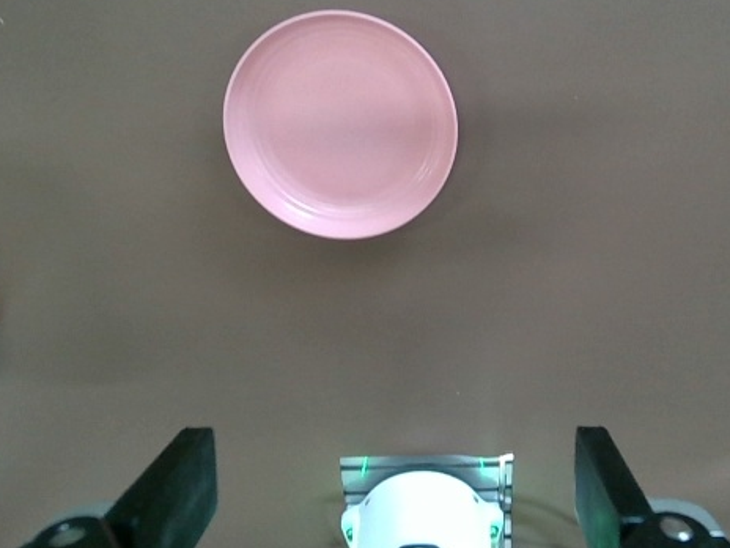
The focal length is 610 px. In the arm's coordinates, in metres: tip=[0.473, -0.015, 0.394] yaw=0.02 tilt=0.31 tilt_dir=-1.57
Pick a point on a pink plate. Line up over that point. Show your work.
Pink plate: pixel (339, 125)
Going straight down, the gripper lands at: (424, 106)
Error right in the image: about -0.075 m
Error up in the image: about -0.015 m
Image right, in the arm's axes = (cos(yaw), sin(yaw)) = (cos(0.02), sin(0.02)) = (1.000, 0.020)
Image up, in the arm's axes = (-sin(yaw), cos(yaw)) = (-0.020, 1.000)
Move = error right * image right + error up * image up = -0.075 * (1.000, 0.020) + (-0.015) * (-0.020, 1.000) = (-0.075, -0.017) m
Target = tip + move = (0.473, -0.015) + (-0.075, -0.017) = (0.398, -0.032) m
Length of the move = sqrt((-0.075)^2 + (-0.017)^2) = 0.077 m
Lined up before moving (within 0.02 m)? 0.077 >= 0.02, so no
